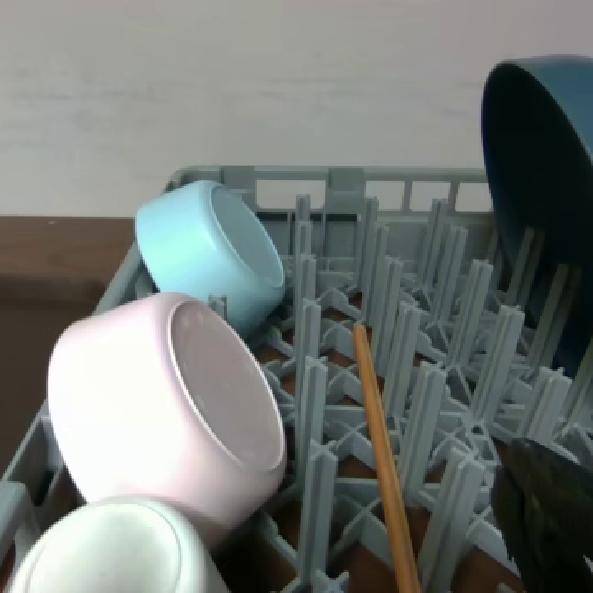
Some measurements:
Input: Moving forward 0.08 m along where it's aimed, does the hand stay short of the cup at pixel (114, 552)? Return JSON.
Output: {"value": false}
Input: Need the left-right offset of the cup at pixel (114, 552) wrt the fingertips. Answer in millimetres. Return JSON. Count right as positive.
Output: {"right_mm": -32}
